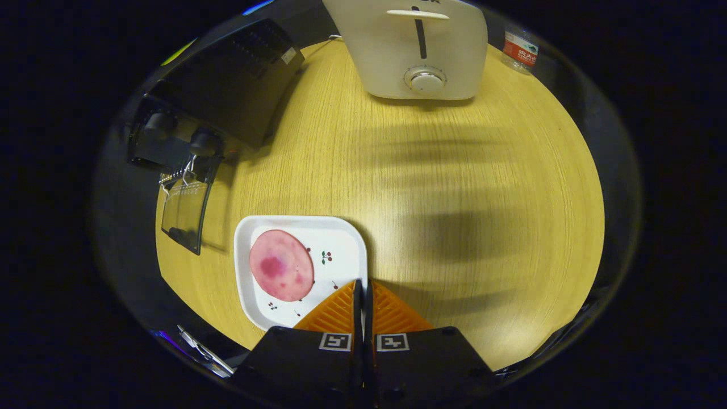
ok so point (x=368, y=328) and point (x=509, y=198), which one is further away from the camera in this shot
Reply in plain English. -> Out of point (x=368, y=328) and point (x=509, y=198), the one further from the camera is point (x=509, y=198).
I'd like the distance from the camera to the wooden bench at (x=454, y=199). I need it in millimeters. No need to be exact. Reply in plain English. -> Seen from the camera, the wooden bench at (x=454, y=199) lies at a depth of 144 mm.
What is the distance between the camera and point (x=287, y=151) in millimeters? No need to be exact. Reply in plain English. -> The camera's distance to point (x=287, y=151) comes out to 193 mm.
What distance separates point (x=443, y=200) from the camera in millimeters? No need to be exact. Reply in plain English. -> The z-distance from the camera to point (x=443, y=200) is 146 mm.
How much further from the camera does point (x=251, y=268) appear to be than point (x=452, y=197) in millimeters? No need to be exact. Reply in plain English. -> With point (x=452, y=197) set to zero depth, point (x=251, y=268) sits at 29 mm.
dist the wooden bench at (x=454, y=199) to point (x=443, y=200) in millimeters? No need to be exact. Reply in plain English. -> The straight-line distance between the wooden bench at (x=454, y=199) and point (x=443, y=200) is 10 mm.
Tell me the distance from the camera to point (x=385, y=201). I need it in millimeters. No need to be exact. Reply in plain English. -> The distance from the camera to point (x=385, y=201) is 158 mm.
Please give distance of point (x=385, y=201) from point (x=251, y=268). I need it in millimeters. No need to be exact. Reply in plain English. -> Measured in 3D, the distance from point (x=385, y=201) to point (x=251, y=268) is 172 mm.
